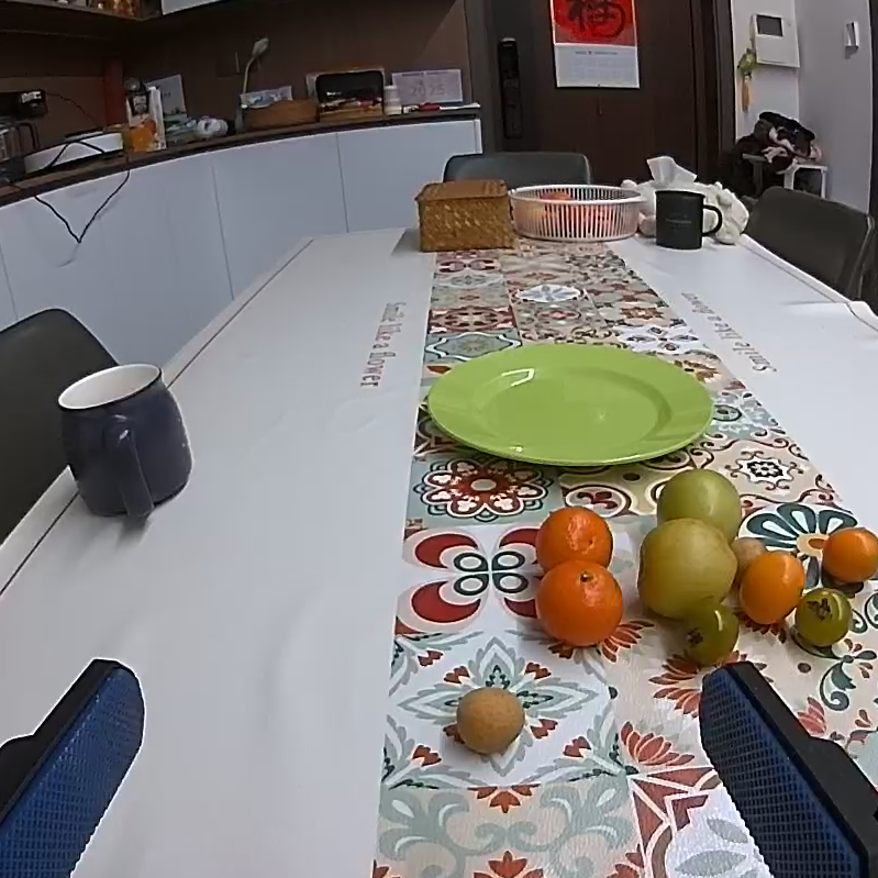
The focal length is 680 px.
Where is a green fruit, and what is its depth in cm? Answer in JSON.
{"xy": [681, 568], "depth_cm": 29.3}
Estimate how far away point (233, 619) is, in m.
0.345
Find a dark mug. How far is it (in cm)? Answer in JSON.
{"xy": [126, 448], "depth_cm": 39.7}
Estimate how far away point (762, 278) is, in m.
0.875
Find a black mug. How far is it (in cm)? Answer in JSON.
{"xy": [676, 206], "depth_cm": 101.6}
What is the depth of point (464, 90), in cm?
209.6
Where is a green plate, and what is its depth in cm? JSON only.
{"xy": [553, 404], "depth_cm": 52.7}
